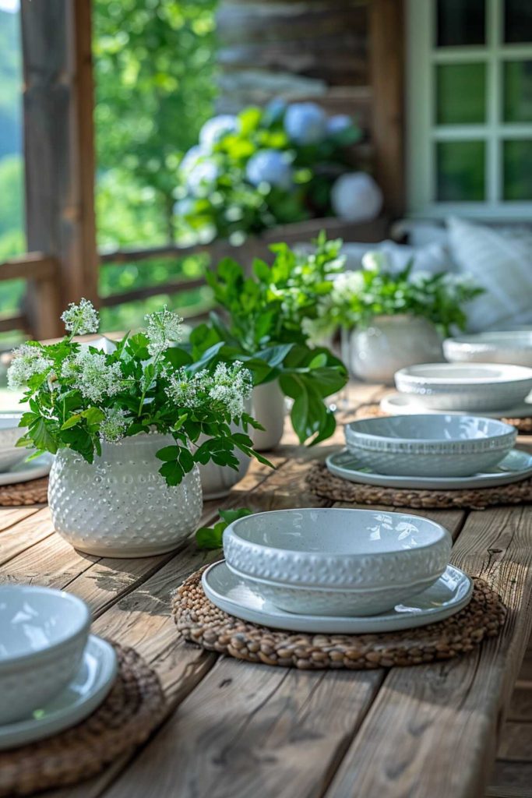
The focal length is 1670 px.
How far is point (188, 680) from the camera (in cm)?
156.6
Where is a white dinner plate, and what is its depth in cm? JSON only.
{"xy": [336, 625], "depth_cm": 162.4}
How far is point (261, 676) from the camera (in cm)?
157.5
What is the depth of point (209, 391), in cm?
187.2
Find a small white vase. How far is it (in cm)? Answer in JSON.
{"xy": [123, 500], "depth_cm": 190.4}
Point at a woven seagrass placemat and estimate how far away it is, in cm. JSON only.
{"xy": [335, 647], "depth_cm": 159.7}
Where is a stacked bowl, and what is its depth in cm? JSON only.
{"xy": [336, 559], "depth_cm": 159.6}
